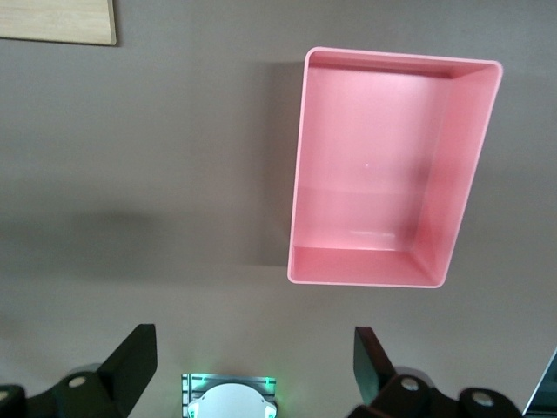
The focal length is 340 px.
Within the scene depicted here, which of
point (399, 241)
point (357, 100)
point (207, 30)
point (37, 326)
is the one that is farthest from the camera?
point (37, 326)

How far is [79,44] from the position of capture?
0.468 metres

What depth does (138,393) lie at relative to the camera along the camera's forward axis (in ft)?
0.429

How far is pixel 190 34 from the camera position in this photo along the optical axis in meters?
0.467

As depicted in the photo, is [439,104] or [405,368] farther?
[405,368]

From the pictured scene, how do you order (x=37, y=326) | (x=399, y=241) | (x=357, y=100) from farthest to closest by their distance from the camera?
(x=37, y=326), (x=399, y=241), (x=357, y=100)

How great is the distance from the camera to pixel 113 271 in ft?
1.967

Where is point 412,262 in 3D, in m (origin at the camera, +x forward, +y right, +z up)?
(0.572, 0.224, -0.089)

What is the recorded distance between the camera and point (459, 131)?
0.477 m

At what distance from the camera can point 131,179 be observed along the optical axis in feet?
1.772

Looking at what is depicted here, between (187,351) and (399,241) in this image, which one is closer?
(399,241)

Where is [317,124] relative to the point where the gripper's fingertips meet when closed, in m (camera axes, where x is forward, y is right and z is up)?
(0.352, 0.067, 0.192)

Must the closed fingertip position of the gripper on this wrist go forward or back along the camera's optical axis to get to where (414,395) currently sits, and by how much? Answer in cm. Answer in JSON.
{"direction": "back", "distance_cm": 6.6}

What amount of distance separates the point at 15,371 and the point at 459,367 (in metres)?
0.915

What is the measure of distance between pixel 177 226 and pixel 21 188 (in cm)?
25.4

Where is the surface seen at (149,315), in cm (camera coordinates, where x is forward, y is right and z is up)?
(63.6, -25.0, -20.0)

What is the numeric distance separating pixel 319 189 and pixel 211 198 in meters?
0.180

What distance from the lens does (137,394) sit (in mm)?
129

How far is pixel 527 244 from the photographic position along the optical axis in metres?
0.600

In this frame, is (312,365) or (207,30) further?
(312,365)

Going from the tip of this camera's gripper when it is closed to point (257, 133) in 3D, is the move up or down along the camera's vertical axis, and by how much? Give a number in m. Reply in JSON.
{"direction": "up", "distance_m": 0.178}

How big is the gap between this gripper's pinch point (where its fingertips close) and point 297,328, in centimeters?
52.4

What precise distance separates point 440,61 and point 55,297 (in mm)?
733

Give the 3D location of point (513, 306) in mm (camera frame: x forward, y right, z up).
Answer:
(650, 453, -188)

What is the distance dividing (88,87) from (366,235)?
49.6cm

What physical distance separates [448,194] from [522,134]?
170 mm

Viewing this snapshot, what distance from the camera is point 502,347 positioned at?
0.686m
